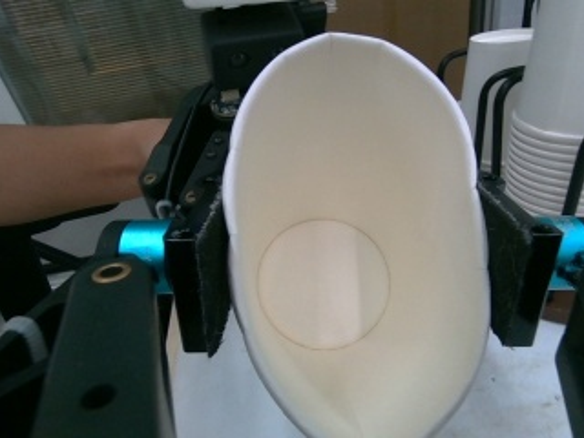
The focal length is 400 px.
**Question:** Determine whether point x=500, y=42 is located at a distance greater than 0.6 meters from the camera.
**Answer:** no

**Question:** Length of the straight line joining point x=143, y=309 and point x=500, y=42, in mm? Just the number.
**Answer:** 297

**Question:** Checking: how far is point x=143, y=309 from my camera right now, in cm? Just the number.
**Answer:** 6.3

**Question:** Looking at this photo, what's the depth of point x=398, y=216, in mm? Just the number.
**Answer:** 121

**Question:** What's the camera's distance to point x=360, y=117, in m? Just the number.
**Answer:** 0.110

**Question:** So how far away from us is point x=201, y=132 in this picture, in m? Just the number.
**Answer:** 0.188

